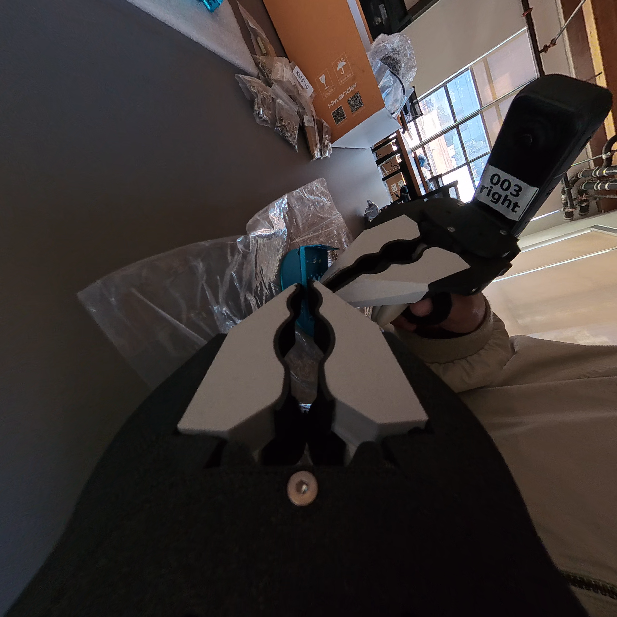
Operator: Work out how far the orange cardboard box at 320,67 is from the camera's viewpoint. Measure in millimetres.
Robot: ~324 millimetres.
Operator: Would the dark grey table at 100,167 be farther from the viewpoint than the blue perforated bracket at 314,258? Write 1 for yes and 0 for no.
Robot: 0
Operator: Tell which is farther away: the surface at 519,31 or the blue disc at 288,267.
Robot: The surface at 519,31.
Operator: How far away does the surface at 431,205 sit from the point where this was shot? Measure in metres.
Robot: ~0.207 metres.
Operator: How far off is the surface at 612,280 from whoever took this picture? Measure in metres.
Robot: ~2.748 metres.
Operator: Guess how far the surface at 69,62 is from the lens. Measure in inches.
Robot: ~4.4 inches.
